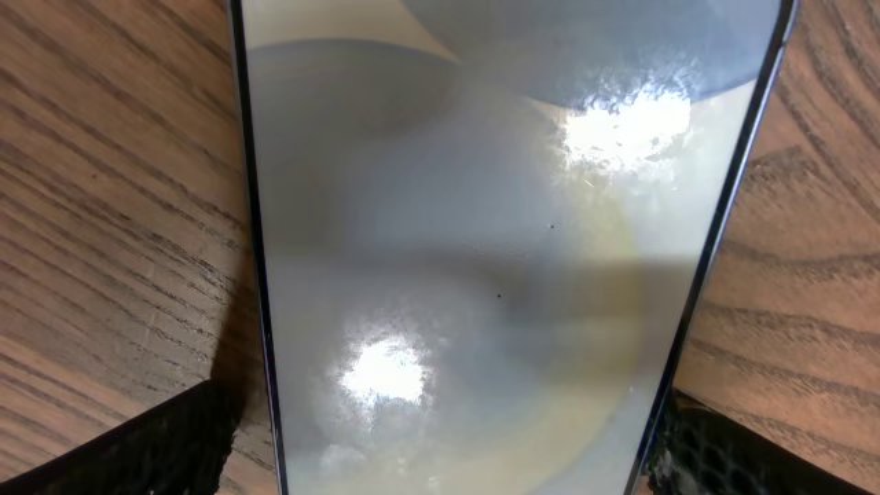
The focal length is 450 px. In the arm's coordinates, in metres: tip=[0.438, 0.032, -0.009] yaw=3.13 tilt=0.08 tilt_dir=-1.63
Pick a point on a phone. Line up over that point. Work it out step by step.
Phone: at (497, 143)
Spot straight below the gripper: (437, 406)
Offset right in the picture ≈ 0.009 m
Offset up in the picture ≈ 0.055 m
Picture right, in the arm's axes = (cos(yaw), sin(yaw)) = (cos(3.13), sin(3.13)) = (-1.000, 0.012)
Picture up, in the arm's axes = (-sin(yaw), cos(yaw)) = (-0.012, -1.000)
Move = offset right * picture right + offset up * picture up = 0.009 * (-1.000, 0.012) + 0.055 * (-0.012, -1.000) = (-0.010, -0.055) m
Goal = tip + move = (0.438, 0.032) + (-0.010, -0.055) = (0.428, -0.023) m
Distance to move = sqrt((-0.010)^2 + (-0.055)^2) = 0.056 m
Lined up before moving (within 0.02 m)? 0.056 >= 0.02, so no
